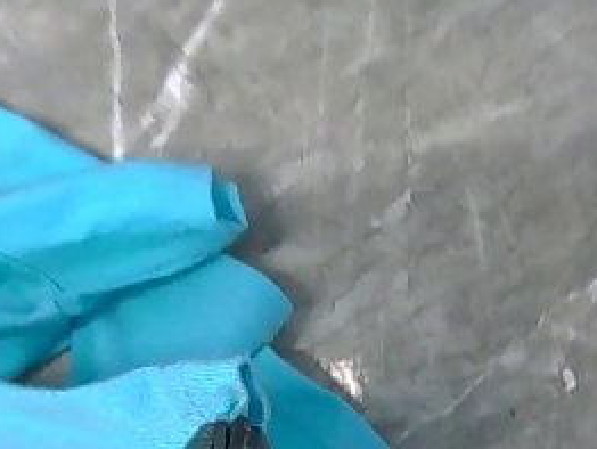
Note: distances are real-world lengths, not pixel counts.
Query: How far are point (532, 39) and point (78, 153) from each other?
Result: 17.7 centimeters
Query: What's the z-distance of point (532, 39) from the camera?
Result: The depth is 32.2 centimeters.
Query: Which is closer to the camera if you compare point (591, 87) and point (78, 153)?
Result: Pretty sure it's point (591, 87).
Query: How far away does point (185, 270) sit from the point where this was shot?
Result: Maybe 32.7 centimeters.
Query: Determine whether point (58, 44) or point (126, 215) is closer to the camera.
Result: Point (126, 215) sits closer.
Query: Along the viewing direction, how far away is point (429, 251)?
Result: Around 31.9 centimeters.
Query: Could you tell me how far apart point (126, 215) and point (185, 270) really are?
Result: Just about 2.9 centimeters.
Query: distance between point (429, 251) and point (58, 44)?
Result: Around 18.2 centimeters, point to point.
